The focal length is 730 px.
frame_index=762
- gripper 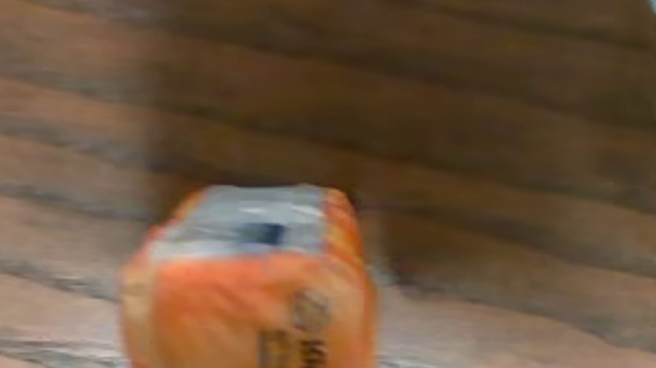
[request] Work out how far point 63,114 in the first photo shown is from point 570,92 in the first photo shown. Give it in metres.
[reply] Approx. 0.081 m.
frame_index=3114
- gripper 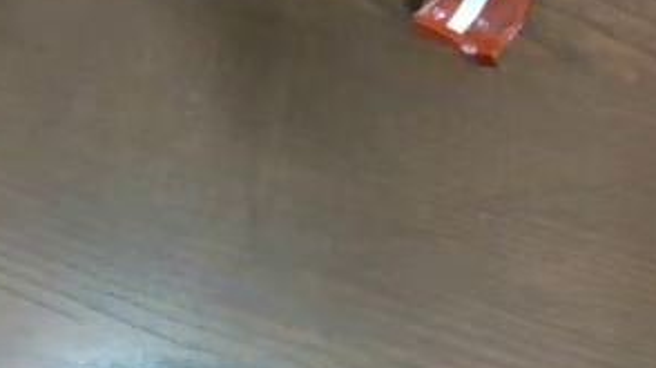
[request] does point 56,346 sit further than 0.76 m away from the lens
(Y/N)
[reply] N.
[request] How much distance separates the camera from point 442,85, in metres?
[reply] Approx. 0.366 m.
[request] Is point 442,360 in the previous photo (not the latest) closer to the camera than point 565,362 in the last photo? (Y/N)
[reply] Y.
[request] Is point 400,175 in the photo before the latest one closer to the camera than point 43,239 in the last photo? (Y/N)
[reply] Y.
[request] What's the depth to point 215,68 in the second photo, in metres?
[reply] Approx. 0.349 m.
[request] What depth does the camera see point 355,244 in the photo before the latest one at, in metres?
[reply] Approx. 0.112 m.
